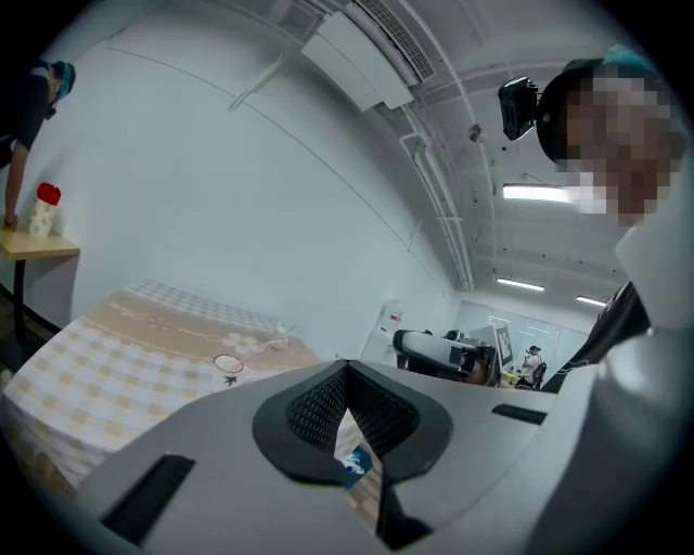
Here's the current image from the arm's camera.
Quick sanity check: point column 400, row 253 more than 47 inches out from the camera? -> Yes.
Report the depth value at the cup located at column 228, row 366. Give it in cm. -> 34.8 centimeters.
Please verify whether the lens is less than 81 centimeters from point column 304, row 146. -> No.
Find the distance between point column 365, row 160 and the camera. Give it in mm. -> 1589 millimeters.
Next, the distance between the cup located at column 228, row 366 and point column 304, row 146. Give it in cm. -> 157.9 centimeters.
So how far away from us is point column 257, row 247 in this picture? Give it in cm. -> 110.0 centimeters.
